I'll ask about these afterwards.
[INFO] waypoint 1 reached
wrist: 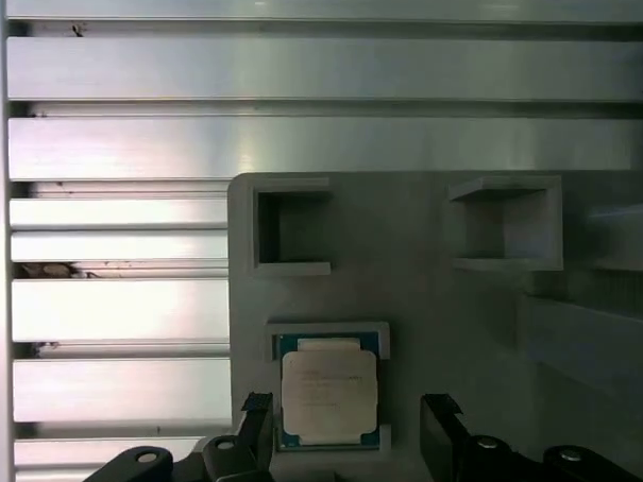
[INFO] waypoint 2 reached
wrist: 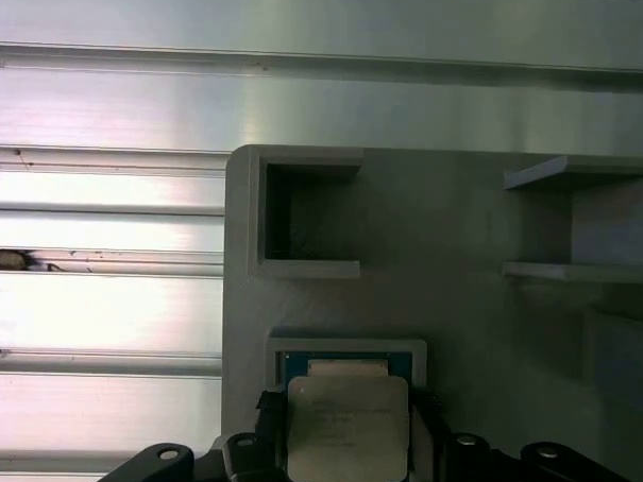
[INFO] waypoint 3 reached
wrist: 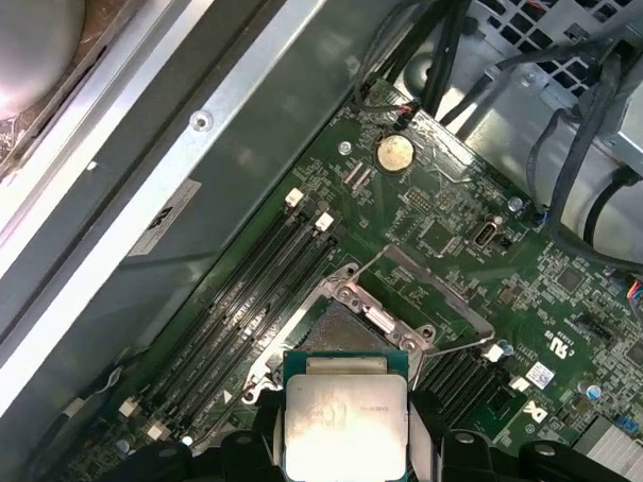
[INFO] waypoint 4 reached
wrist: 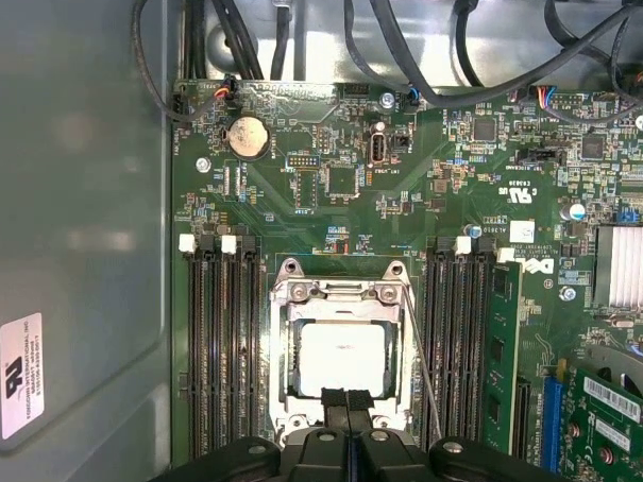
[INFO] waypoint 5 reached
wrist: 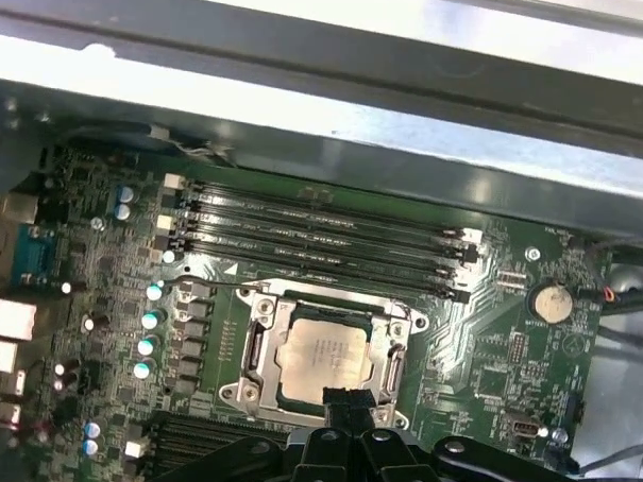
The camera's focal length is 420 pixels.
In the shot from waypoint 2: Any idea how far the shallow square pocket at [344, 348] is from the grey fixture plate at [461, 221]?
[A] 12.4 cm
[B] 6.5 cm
[B]

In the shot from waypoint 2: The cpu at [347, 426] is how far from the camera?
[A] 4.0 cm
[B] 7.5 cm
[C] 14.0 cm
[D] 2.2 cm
[C]

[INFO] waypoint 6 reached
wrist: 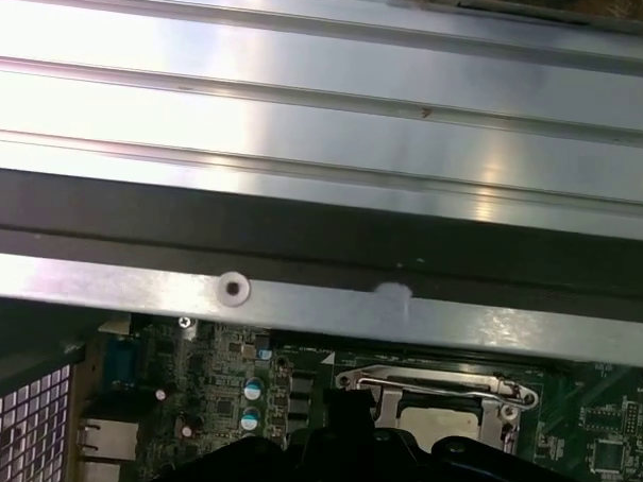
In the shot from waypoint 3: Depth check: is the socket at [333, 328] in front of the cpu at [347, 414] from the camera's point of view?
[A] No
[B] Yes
[A]

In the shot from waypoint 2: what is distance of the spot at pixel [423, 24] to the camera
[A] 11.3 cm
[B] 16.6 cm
[B]

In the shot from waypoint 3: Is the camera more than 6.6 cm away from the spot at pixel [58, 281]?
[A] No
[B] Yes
[B]

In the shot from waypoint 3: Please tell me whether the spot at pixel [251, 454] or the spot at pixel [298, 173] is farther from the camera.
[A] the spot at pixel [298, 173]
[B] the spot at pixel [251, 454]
[A]

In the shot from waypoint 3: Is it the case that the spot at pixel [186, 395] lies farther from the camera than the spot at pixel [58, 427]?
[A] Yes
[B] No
[A]

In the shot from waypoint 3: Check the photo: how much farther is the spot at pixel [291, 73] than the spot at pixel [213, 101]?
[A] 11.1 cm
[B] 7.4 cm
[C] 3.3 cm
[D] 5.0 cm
[C]

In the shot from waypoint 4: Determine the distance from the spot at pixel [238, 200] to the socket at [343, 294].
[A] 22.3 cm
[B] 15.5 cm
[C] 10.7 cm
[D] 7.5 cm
[D]

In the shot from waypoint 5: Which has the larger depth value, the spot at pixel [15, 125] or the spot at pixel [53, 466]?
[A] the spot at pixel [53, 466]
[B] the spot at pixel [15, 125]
[A]

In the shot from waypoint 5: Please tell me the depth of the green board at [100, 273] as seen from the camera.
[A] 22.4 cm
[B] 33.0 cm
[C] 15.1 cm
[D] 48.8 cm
[A]

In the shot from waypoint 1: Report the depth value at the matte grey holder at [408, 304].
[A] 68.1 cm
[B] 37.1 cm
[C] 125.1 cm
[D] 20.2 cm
[D]

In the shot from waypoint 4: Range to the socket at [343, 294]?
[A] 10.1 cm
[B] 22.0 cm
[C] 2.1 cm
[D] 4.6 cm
[B]

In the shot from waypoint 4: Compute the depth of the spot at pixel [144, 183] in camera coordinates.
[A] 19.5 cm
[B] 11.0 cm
[A]

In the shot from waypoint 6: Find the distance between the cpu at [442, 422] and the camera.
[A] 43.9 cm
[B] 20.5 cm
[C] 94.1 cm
[B]

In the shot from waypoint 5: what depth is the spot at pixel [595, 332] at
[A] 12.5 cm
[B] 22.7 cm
[B]

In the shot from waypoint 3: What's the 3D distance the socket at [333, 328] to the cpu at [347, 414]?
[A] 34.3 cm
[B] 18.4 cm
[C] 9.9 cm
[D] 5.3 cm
[C]

